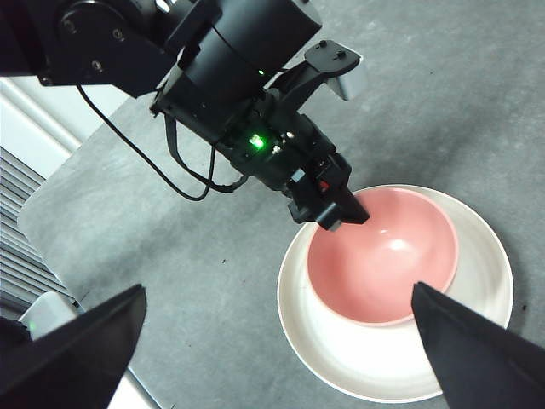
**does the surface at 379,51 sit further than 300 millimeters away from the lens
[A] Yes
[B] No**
A

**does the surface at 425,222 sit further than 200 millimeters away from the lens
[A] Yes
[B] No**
A

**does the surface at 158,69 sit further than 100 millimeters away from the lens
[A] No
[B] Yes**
B

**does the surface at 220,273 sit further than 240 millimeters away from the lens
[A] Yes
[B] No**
A

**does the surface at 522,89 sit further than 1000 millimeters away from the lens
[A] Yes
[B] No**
B

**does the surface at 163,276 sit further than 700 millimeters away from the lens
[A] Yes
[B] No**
B

